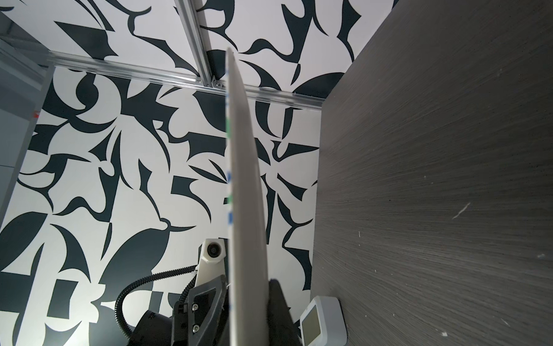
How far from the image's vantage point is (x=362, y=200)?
1.303 feet

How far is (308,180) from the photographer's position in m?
0.72

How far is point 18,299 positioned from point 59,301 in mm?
109

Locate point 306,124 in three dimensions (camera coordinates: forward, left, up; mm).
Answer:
(752, -104, 164)

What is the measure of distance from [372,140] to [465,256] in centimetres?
21.8

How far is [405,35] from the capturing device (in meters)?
0.34

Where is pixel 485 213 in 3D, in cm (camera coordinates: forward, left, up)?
(20.1, -18.6, -3.4)

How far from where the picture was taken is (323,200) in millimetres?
588

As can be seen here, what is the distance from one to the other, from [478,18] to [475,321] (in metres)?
0.28

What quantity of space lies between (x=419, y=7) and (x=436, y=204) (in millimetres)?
267

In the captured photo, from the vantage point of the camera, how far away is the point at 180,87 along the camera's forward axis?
0.70 meters

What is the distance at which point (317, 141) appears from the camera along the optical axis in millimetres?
750

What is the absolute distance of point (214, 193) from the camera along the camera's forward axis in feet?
2.18

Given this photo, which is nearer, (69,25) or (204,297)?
(204,297)

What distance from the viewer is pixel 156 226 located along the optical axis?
61.6 cm

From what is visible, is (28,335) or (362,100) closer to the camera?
(362,100)

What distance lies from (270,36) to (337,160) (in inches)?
13.11

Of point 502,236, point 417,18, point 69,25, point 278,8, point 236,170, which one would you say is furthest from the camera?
point 69,25

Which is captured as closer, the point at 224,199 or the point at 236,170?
the point at 236,170

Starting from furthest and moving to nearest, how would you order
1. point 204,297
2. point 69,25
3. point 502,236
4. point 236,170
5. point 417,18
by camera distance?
point 69,25 > point 417,18 > point 204,297 > point 502,236 > point 236,170

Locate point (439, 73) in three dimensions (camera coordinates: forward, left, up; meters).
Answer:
(0.268, -0.198, 0.113)

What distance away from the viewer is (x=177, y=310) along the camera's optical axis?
24.7 centimetres

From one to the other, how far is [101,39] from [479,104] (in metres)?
0.83
